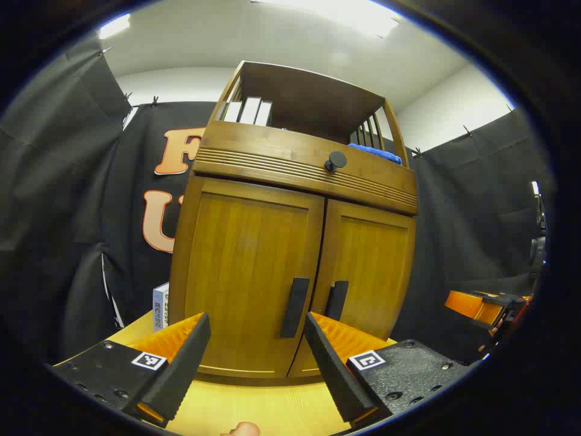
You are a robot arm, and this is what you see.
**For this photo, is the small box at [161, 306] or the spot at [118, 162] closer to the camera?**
The small box at [161, 306]

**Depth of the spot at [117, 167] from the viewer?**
685 millimeters

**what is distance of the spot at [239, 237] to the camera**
348 millimeters

